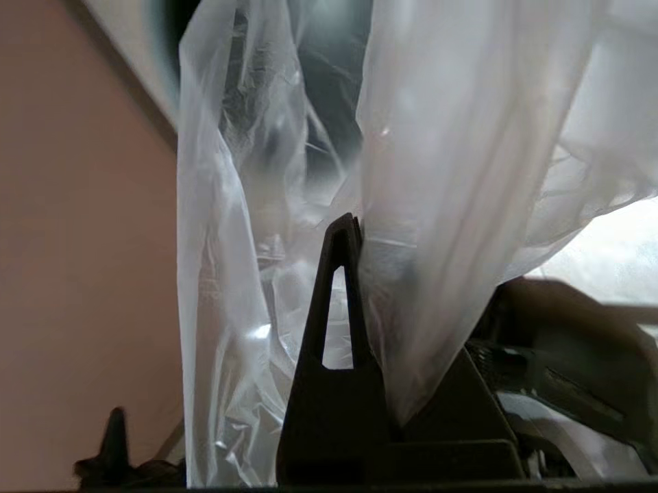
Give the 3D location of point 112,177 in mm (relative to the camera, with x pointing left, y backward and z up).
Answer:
(411, -834, 130)

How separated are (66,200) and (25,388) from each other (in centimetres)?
31.5

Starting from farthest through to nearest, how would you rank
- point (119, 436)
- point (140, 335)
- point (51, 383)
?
1. point (140, 335)
2. point (51, 383)
3. point (119, 436)

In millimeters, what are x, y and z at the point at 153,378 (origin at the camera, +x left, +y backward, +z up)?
(342, -855, -256)

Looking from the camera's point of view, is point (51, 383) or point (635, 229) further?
point (51, 383)

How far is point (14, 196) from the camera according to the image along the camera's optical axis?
0.711 meters

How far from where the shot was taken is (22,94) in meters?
0.736

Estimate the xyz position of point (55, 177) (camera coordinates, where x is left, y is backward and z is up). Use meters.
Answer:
(0.472, -0.760, 0.119)

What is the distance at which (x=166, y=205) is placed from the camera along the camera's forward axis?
912mm

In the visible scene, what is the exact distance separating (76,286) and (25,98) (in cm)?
32.8

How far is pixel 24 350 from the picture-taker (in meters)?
0.701

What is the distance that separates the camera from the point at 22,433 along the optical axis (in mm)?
690

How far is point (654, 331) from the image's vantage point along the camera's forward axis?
27.81 inches

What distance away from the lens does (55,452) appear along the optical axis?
0.721 meters

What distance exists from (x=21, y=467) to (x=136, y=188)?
0.505m

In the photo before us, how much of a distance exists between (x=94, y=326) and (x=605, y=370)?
873mm

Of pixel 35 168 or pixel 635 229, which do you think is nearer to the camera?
pixel 635 229

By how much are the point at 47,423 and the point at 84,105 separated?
556mm

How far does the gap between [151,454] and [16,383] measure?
0.906ft

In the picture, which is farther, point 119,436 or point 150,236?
point 150,236

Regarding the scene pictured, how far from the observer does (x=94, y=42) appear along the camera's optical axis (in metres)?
0.833

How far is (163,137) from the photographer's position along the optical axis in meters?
0.919

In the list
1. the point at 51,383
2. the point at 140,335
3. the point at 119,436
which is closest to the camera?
the point at 119,436
